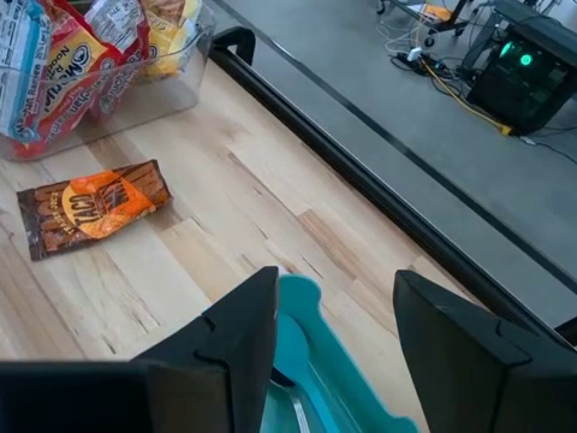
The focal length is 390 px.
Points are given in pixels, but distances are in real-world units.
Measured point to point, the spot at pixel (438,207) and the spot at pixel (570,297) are 73 cm apart.
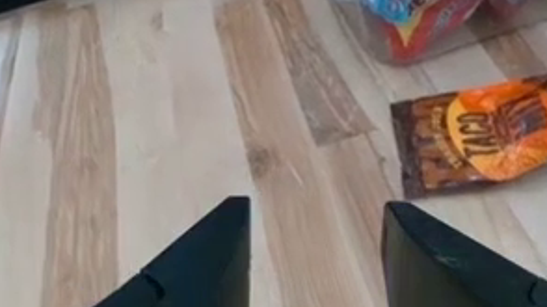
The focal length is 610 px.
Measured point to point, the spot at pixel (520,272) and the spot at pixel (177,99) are 38 cm apart.
